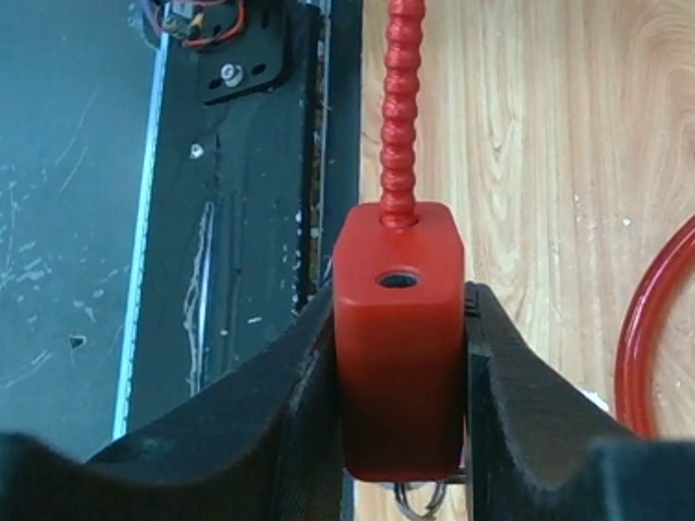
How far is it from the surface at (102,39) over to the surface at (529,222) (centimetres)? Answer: ~38.0 centimetres
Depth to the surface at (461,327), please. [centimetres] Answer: ~11.2 centimetres
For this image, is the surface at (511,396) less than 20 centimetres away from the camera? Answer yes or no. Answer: yes
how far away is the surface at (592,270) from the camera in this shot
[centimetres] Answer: ~33.3 centimetres
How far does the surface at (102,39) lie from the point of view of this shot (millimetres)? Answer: ~593 millimetres
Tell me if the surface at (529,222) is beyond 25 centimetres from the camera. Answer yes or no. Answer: yes
